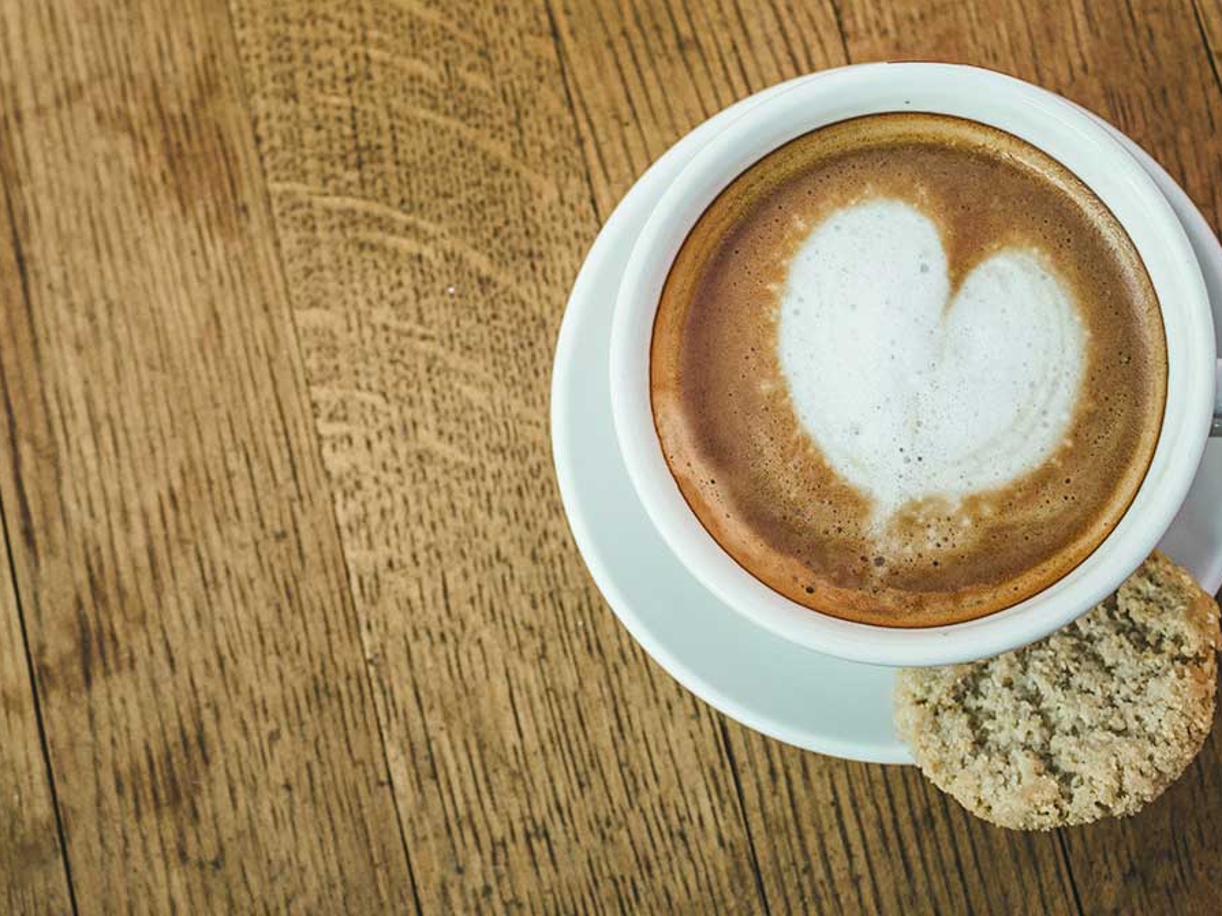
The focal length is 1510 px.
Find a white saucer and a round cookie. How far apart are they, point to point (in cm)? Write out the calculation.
White saucer: at (718, 631), depth ≈ 30.4 cm
Round cookie: at (1075, 710), depth ≈ 29.4 cm
Difference in the image plane ≈ 7.2 cm
Depth difference = 30.4 − 29.4 = 1.0 cm
Distance = √(difference in the image plane² + depth difference²) = √(7.2² + 1.0²) = 7.3 cm
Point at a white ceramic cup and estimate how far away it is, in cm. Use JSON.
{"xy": [1166, 268], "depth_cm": 27.2}
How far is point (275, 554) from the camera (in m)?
0.349
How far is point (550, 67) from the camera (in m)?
0.354
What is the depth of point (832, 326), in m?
0.279
